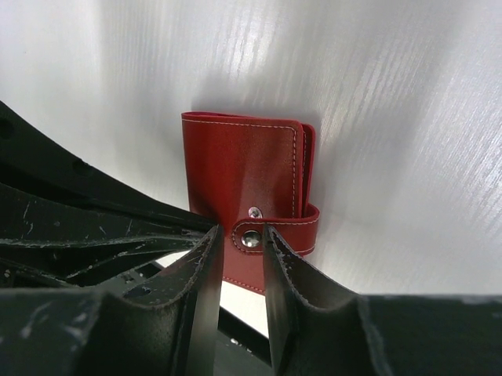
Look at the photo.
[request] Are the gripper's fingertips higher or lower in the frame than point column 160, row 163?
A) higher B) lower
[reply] B)
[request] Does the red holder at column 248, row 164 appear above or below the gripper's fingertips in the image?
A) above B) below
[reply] A)
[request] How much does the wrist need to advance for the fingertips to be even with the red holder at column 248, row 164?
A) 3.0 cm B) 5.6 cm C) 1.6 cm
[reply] A)
